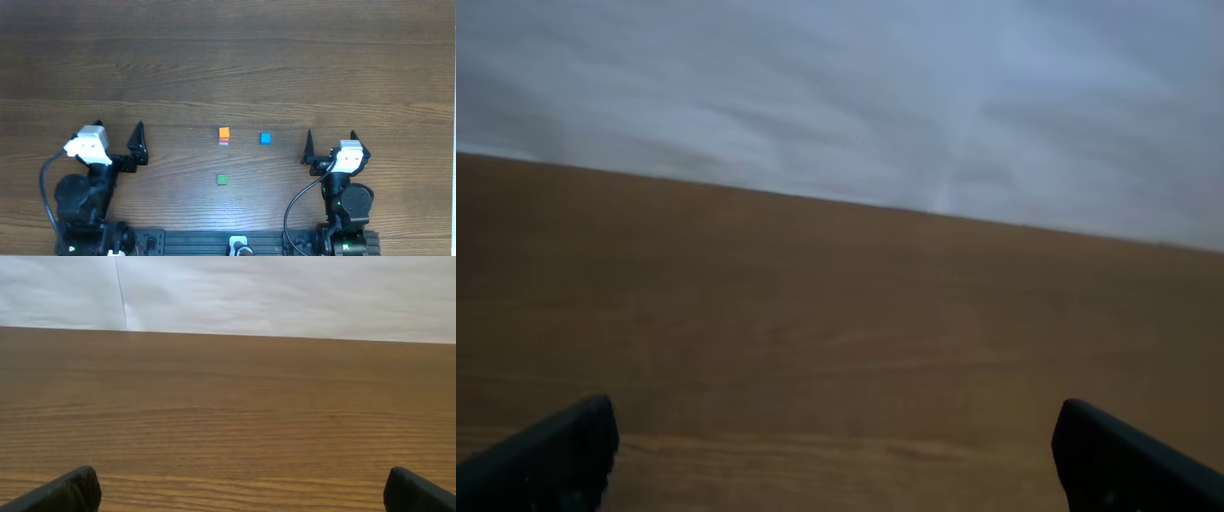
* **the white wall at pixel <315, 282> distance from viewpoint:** 55.6 centimetres
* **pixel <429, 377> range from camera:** 49.2 centimetres
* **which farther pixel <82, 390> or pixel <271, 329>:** pixel <271, 329>
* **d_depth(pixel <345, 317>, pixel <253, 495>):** 30.2 centimetres
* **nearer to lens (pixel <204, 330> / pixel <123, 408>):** pixel <123, 408>
